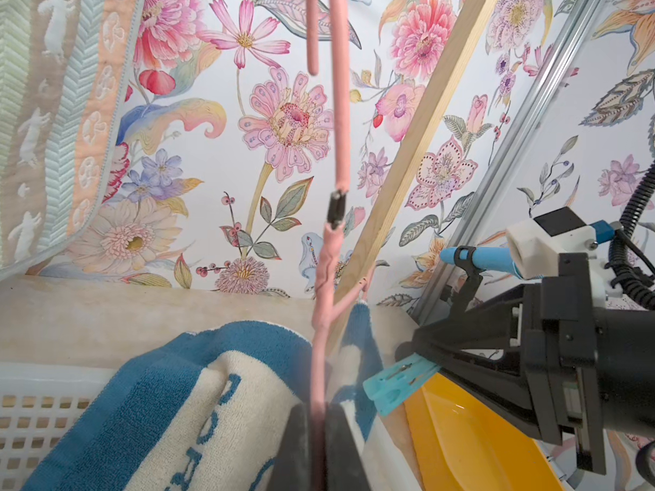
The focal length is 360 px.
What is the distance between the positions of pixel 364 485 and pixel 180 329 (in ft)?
1.528

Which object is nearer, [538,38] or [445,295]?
[445,295]

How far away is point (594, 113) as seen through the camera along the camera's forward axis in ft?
2.187

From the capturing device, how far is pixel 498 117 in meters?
0.730

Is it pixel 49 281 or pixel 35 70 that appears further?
pixel 49 281

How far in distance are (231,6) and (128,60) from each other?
161mm

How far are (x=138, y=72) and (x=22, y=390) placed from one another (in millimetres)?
327

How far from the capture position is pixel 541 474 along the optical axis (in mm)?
469

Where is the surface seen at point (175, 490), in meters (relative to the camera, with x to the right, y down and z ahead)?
(-0.095, 0.142, 0.232)

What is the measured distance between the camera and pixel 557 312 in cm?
16.9

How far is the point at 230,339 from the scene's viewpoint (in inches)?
11.87

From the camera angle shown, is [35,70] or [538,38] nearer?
[35,70]

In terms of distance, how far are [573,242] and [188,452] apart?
28.2 centimetres

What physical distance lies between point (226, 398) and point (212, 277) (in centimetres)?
34.3

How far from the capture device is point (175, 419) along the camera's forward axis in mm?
263

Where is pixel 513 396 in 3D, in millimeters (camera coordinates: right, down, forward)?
(88, 67, 178)

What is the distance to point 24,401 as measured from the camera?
0.790ft

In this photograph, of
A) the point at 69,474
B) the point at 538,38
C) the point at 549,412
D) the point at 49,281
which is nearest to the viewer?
the point at 549,412

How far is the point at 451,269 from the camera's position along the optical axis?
2.761ft

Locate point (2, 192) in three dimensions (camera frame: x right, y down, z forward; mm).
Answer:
(-240, -37, 261)

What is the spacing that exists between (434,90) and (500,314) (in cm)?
20.4

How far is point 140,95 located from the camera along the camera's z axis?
420mm

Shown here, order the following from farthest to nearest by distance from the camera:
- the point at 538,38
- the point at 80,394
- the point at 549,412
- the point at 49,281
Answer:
the point at 538,38 → the point at 49,281 → the point at 80,394 → the point at 549,412
